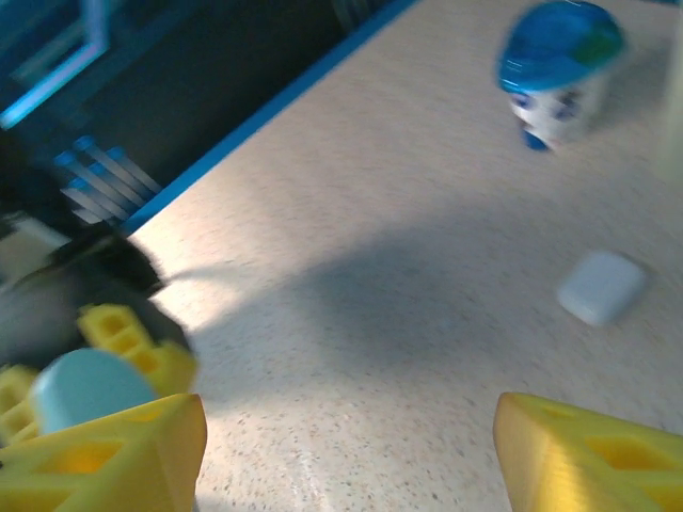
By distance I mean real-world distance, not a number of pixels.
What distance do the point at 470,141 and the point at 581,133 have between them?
112 millimetres

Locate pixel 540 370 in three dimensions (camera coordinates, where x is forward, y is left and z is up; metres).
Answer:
(0.323, -0.154, -0.086)

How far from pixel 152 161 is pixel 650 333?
698 mm

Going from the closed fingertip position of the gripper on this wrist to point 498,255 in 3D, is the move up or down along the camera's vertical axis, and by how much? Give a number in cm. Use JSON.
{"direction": "up", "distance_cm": 3.9}

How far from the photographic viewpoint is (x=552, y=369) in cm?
31.9

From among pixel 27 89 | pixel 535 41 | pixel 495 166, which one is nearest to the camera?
pixel 535 41

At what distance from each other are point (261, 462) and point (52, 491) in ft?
1.17

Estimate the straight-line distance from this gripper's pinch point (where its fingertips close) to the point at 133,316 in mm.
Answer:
137

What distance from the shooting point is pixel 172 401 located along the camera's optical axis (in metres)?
0.09

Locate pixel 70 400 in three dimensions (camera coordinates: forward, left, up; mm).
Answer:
(143, 94, -48)

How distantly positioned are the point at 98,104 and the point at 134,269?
502 millimetres

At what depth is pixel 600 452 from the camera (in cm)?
7.0

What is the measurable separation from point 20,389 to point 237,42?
2.003ft

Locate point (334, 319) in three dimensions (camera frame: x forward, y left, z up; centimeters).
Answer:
(42.6, 0.9, -6.0)

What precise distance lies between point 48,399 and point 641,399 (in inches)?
13.57

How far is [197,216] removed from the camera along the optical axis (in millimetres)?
618

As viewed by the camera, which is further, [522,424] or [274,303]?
[274,303]

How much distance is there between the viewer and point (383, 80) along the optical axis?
601mm

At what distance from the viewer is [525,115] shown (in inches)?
15.31

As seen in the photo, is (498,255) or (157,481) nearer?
(157,481)

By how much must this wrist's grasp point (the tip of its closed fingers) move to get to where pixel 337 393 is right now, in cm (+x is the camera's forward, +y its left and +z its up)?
(29.0, 0.6, -8.7)

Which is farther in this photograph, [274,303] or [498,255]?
[274,303]

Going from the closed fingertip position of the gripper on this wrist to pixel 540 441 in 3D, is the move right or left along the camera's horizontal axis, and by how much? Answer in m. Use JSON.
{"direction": "right", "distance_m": 0.033}

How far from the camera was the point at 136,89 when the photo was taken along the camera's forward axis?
61.2 cm

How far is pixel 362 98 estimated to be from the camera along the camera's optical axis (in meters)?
0.60

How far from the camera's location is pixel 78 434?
7.2 cm

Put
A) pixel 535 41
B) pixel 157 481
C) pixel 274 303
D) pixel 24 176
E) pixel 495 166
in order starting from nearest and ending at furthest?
pixel 157 481 → pixel 24 176 → pixel 535 41 → pixel 495 166 → pixel 274 303
